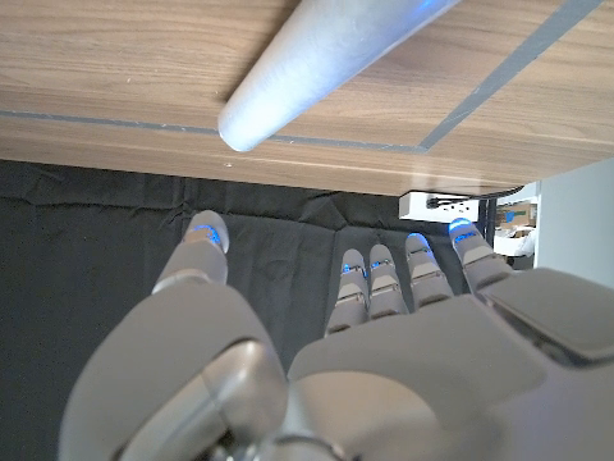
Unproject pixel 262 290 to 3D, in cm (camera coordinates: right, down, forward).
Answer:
(-11.3, 14.1, 72.1)

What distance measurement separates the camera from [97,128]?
1.337 feet

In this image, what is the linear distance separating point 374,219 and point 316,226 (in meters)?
0.143

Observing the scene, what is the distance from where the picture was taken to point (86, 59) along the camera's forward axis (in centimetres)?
25.1

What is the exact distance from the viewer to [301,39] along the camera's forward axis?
0.513 feet

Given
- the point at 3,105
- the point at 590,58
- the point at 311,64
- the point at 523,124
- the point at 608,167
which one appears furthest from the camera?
the point at 608,167

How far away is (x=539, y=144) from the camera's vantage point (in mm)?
325

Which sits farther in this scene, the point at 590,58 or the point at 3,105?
the point at 3,105

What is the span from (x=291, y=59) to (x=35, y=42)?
0.227 meters

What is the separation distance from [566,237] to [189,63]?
186.6 centimetres

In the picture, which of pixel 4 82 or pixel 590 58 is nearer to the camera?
pixel 590 58

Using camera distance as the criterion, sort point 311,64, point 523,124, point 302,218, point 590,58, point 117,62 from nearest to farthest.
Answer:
point 311,64, point 590,58, point 117,62, point 523,124, point 302,218

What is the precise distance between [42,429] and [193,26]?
1.074 meters

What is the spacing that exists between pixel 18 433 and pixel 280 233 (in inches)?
35.62

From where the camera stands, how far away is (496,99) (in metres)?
0.251

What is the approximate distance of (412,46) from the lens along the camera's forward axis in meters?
0.201

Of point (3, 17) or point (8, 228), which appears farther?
point (8, 228)

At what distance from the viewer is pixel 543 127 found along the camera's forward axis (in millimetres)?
288

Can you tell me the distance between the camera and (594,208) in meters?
1.436

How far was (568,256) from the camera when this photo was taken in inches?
56.86

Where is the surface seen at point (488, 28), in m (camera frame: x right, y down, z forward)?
(0.112, -0.114, 0.180)

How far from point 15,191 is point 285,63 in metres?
0.941

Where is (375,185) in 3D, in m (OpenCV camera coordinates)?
(0.136, -0.081, 0.565)
